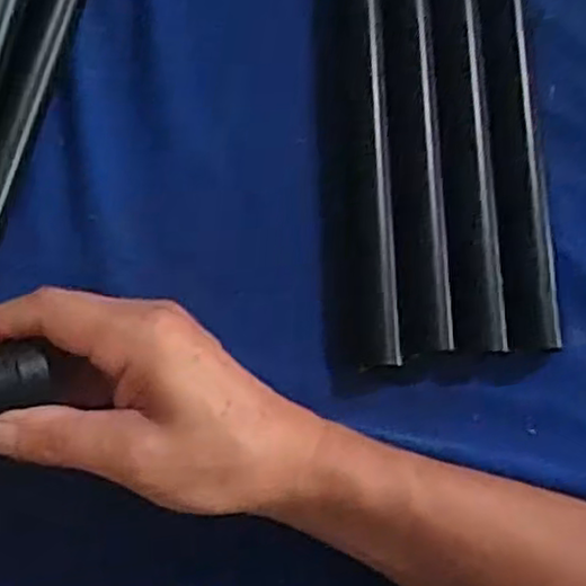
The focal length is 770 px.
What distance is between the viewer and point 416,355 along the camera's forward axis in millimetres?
363

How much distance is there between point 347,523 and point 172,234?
6.47 inches

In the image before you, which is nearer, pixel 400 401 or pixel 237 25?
pixel 400 401

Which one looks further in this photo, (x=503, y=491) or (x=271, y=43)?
(x=271, y=43)

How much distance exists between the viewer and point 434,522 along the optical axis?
30.3cm

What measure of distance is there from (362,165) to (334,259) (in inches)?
1.96

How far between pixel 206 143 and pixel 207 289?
0.077 m

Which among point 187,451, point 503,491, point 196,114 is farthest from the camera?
point 196,114

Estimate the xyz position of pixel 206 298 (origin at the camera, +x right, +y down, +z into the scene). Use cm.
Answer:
(-4.3, 0.3, 38.5)

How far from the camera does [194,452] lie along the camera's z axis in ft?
0.935

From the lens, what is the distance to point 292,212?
0.389 metres

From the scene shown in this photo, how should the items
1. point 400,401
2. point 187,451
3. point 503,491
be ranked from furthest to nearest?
point 400,401 > point 503,491 > point 187,451

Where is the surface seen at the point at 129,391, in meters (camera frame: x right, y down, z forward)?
(-0.062, 0.037, 0.292)

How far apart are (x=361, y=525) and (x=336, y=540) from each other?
0.016 metres

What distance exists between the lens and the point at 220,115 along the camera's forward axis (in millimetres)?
404

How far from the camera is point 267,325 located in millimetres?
382

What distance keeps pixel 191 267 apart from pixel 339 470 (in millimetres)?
136

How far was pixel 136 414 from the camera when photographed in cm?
29.1

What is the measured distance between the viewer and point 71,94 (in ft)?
1.316

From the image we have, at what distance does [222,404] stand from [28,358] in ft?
0.258

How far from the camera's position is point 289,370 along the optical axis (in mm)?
377

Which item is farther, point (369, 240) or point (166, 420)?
point (369, 240)

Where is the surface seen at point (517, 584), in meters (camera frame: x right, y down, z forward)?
(0.088, 0.114, 0.303)
